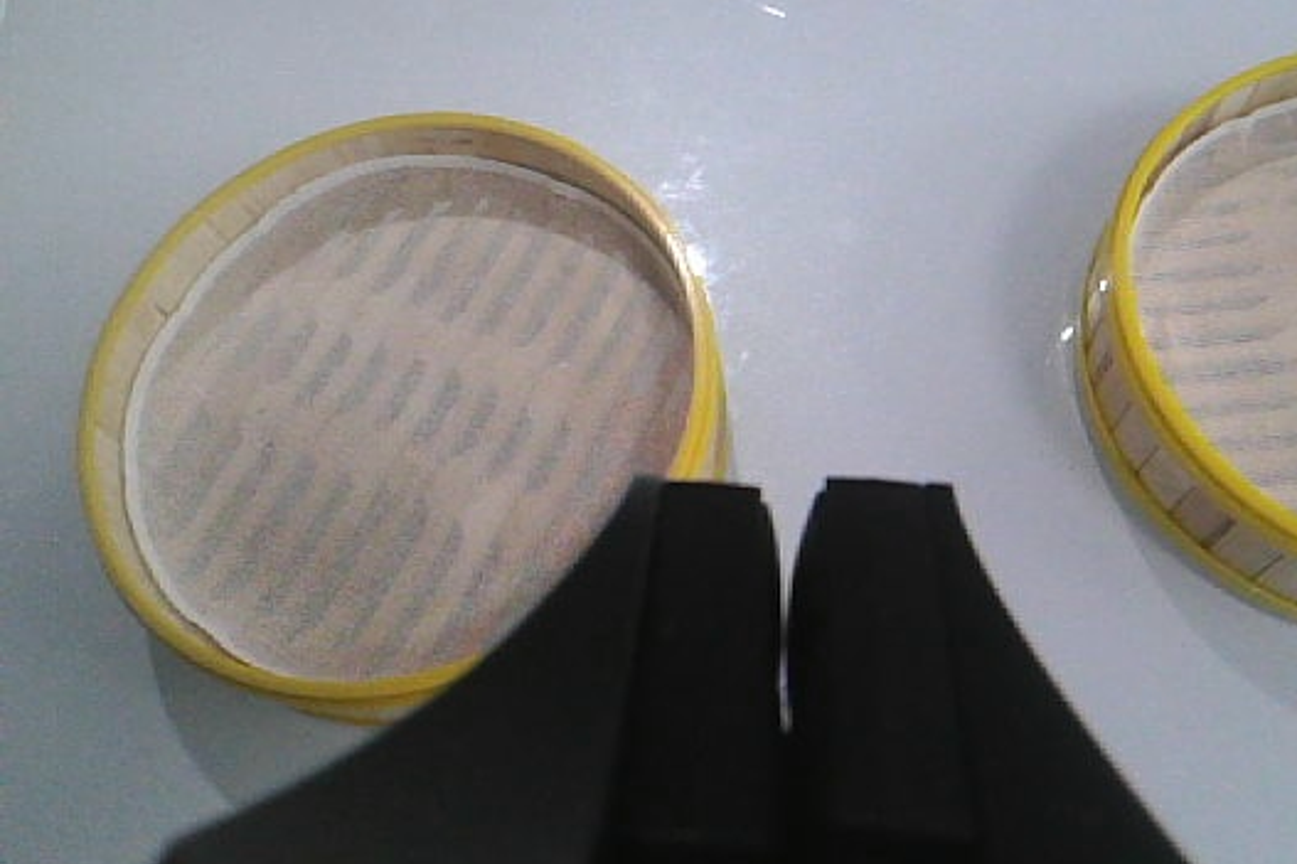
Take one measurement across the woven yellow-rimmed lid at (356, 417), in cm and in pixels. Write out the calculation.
Physical span ≈ 21.7 cm
Edge pixels: (126, 595), (645, 196)
Span in pixels = √((645 − 126)² + (595 − 196)²) = 655 px
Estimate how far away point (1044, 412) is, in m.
0.48
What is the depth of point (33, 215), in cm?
52.4
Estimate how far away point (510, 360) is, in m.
0.47
